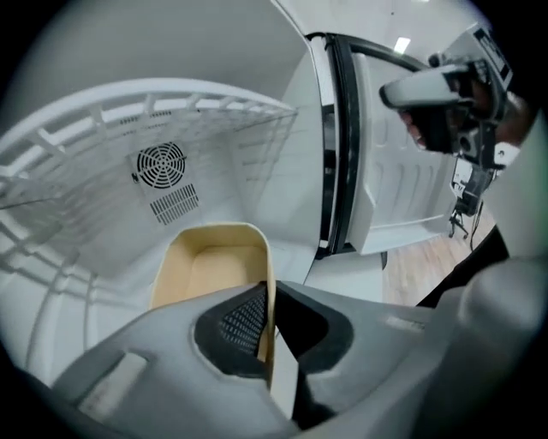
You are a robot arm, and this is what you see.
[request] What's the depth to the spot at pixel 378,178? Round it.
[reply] It's 8 in away.
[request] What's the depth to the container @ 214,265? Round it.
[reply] It's 6 in away.
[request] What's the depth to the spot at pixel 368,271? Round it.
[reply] It's 11 in away.
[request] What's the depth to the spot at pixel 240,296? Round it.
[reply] It's 3 in away.
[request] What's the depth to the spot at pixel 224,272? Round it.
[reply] It's 6 in away.
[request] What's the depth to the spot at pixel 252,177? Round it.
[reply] It's 12 in away.
